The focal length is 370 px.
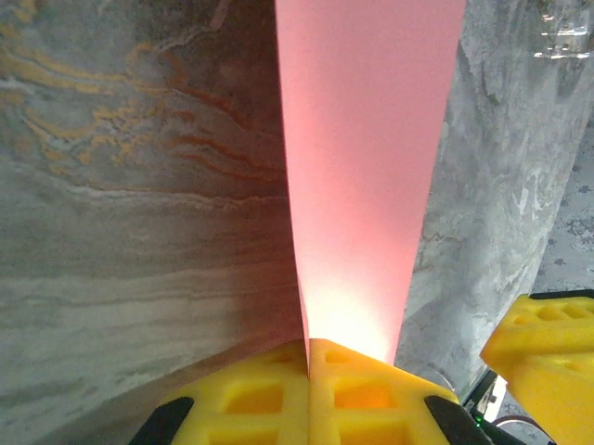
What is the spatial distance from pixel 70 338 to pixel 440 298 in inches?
7.48

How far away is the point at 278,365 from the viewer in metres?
0.075

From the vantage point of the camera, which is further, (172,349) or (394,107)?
(394,107)

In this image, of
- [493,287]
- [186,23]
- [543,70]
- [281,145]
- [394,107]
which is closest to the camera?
[186,23]

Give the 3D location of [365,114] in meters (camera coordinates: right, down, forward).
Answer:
(0.018, -0.031, 0.103)

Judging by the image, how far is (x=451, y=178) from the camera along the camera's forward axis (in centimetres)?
16.8

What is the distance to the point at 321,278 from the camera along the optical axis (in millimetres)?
110

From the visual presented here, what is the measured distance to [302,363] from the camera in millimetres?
76

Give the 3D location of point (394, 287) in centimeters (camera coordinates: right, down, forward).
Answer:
(3.9, 2.7, 15.2)

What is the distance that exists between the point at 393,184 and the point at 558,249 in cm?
57.1

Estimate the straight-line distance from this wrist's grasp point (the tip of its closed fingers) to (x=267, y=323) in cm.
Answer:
1.5

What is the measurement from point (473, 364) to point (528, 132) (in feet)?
0.732

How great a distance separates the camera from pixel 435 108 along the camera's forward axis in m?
0.135

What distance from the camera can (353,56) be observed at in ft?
0.303

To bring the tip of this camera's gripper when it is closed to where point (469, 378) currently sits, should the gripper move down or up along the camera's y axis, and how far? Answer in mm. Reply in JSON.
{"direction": "down", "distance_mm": 117}

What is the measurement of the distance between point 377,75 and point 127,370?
0.095 m

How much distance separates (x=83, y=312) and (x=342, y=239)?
0.072 metres

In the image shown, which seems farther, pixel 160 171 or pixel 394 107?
pixel 394 107

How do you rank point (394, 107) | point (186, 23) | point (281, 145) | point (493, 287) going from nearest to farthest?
1. point (186, 23)
2. point (281, 145)
3. point (394, 107)
4. point (493, 287)

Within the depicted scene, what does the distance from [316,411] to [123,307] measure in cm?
4.0

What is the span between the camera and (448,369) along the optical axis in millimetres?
277

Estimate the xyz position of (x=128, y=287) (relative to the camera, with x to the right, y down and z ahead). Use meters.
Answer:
(-0.032, 0.012, 0.067)

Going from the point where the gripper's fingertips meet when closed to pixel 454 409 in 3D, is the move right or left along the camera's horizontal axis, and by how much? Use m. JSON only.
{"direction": "right", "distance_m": 0.024}

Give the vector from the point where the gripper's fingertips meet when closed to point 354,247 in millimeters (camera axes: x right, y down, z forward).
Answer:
(16, -27, 26)

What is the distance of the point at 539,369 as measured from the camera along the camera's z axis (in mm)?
118

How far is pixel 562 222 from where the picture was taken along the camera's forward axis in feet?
1.808

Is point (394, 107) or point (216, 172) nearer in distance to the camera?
point (216, 172)
